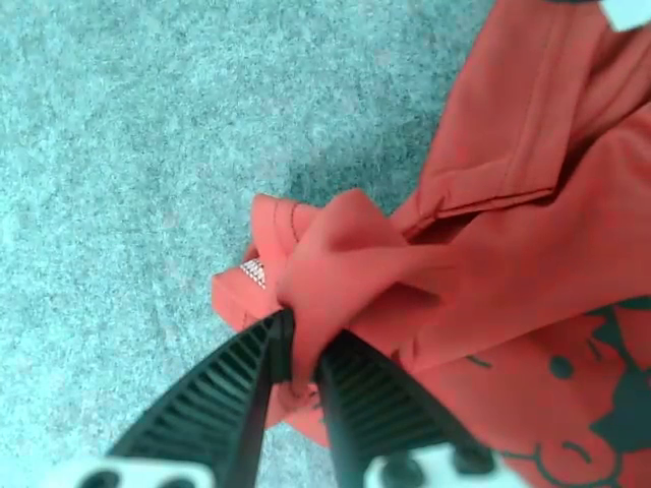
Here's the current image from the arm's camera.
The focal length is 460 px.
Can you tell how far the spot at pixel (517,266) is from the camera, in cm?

It's roughly 15.5 centimetres from the lens.

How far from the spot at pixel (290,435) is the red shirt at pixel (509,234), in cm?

approx 12.2 centimetres

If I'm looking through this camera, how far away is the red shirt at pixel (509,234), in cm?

That's 15.6 centimetres.

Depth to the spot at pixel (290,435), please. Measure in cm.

The spot at pixel (290,435) sits about 19.8 centimetres away.

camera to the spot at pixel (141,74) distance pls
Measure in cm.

About 21.1 centimetres from the camera.

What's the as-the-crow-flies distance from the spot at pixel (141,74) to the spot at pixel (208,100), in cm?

Somewhere around 3.5 centimetres.

